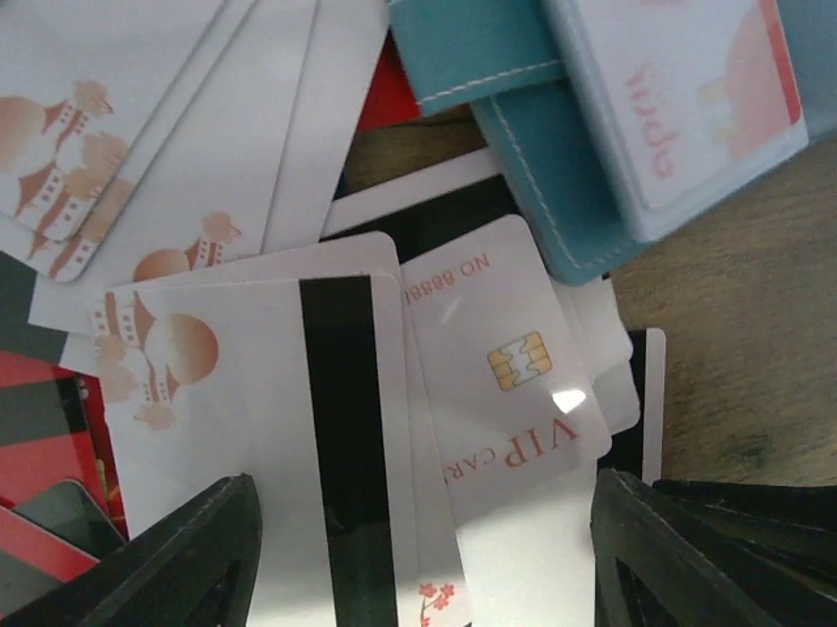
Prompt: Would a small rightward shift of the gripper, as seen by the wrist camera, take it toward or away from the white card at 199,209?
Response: away from

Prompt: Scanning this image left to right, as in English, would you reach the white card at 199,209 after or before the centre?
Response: before

